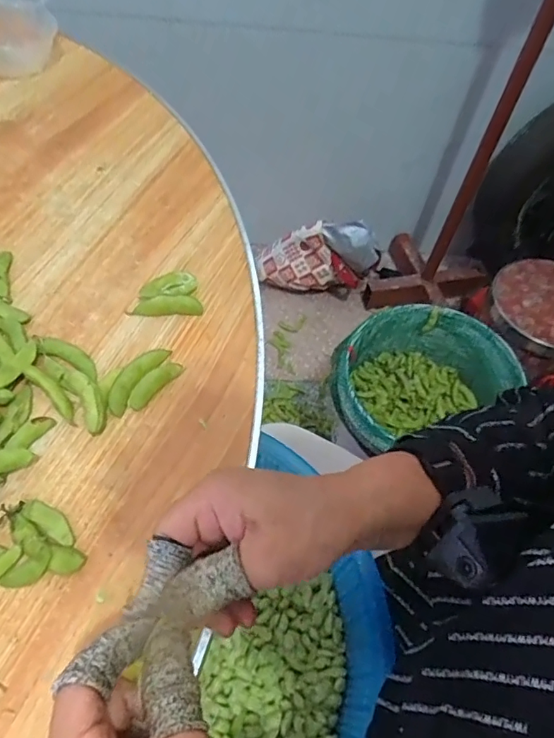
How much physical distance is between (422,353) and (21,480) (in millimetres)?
844

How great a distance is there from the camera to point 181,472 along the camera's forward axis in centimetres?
32.5

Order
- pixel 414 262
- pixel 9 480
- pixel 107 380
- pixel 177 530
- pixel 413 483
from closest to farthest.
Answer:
pixel 177 530 → pixel 413 483 → pixel 9 480 → pixel 107 380 → pixel 414 262

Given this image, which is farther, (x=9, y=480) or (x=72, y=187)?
(x=72, y=187)

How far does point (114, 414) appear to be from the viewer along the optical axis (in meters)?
0.342

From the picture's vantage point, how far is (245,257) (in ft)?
1.437

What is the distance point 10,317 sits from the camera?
375mm

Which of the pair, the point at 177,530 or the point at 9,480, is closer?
the point at 177,530

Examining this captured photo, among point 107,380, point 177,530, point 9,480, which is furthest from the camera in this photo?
point 107,380

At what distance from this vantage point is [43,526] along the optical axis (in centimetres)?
29.6

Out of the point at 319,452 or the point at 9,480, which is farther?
the point at 319,452

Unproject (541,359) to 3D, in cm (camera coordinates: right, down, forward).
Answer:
(54.3, -1.9, 103.3)

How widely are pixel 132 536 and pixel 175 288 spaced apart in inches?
7.68

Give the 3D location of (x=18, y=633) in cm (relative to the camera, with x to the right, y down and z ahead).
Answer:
(-13.8, 14.2, 27.1)

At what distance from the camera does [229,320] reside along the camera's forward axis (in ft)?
1.298

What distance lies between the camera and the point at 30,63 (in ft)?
1.933

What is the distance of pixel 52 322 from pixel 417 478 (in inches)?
11.29

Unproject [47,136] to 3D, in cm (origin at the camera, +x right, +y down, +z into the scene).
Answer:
(-23.2, -23.4, 51.4)

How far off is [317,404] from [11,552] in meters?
0.984

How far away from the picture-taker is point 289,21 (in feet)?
3.733

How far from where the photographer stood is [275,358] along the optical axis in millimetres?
1304

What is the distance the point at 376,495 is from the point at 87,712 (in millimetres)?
154

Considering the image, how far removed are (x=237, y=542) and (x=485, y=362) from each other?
0.804 m
